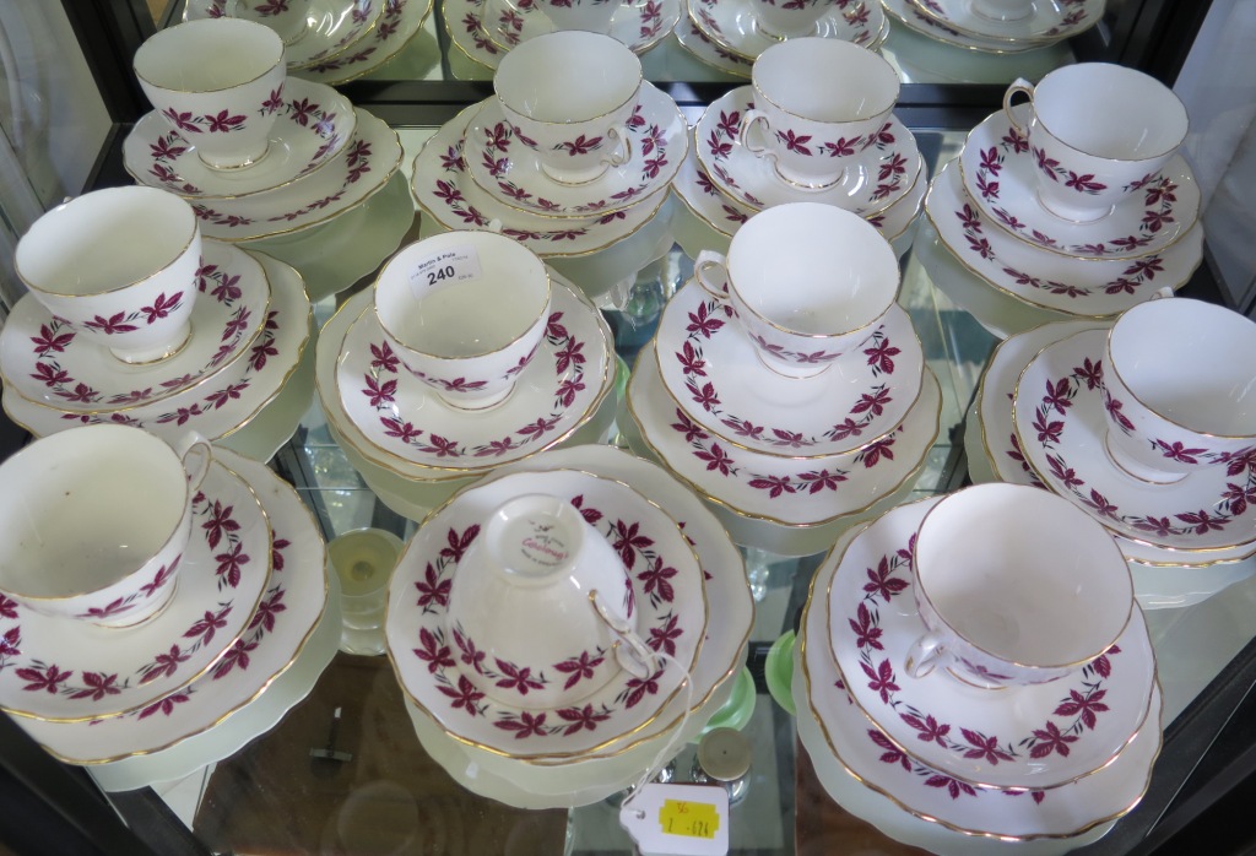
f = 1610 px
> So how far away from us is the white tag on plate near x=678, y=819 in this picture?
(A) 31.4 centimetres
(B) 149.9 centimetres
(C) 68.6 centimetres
(C)
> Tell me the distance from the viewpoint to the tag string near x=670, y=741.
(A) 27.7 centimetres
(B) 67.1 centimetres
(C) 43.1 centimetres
(B)
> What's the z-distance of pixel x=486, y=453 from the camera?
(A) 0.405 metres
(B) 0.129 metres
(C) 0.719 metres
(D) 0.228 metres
(C)
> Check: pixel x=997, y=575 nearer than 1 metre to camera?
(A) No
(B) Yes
(B)
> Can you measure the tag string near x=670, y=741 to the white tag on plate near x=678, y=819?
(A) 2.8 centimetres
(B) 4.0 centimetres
(B)
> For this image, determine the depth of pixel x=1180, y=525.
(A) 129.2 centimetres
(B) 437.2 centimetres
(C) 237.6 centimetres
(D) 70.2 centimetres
(D)
